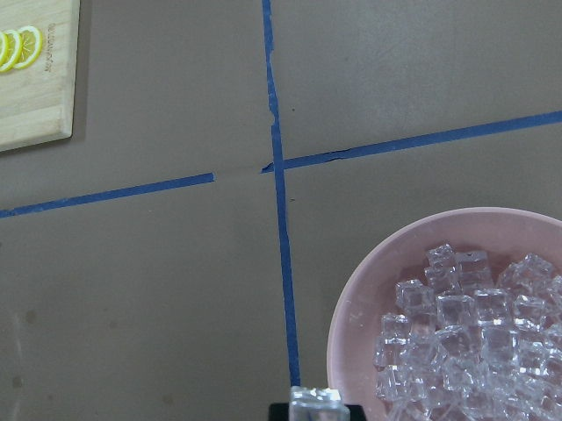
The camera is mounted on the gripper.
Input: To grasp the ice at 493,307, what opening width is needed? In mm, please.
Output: 23 mm
